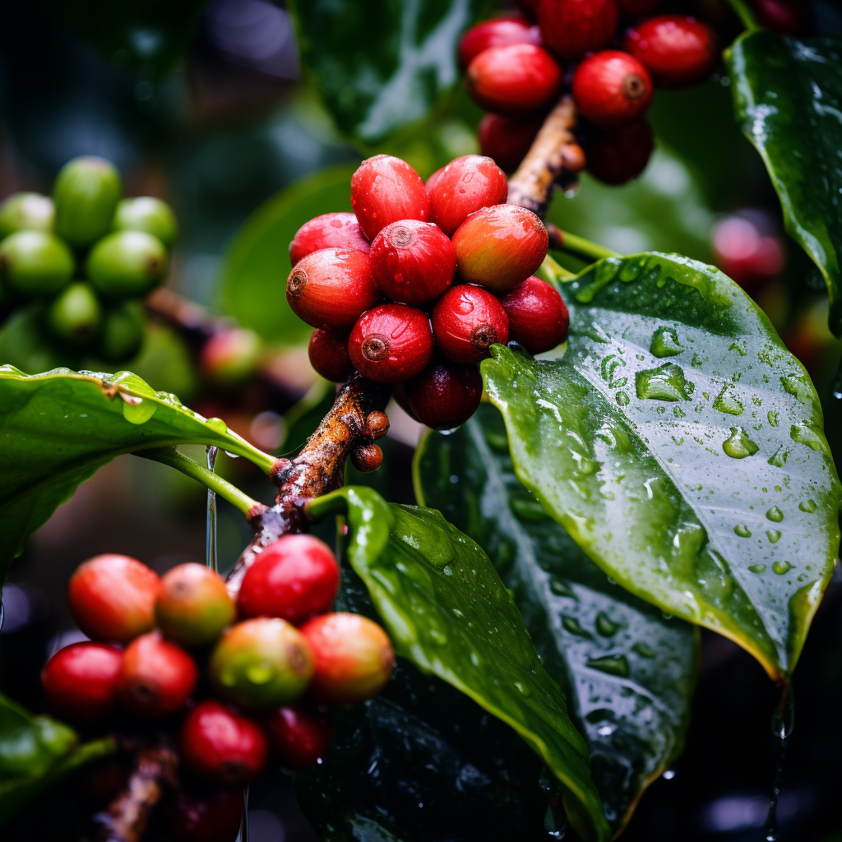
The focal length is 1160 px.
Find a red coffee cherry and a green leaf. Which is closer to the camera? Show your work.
Red coffee cherry: pixel (290, 580), depth: about 15.4 cm
Green leaf: pixel (569, 612), depth: about 22.0 cm
Comparison: 15.4 < 22.0
Closer: red coffee cherry
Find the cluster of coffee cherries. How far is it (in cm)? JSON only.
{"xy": [423, 284], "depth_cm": 18.1}
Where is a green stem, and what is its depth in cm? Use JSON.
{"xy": [201, 476], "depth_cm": 18.6}
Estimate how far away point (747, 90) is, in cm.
21.1
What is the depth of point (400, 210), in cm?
18.6
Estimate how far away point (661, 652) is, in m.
0.215
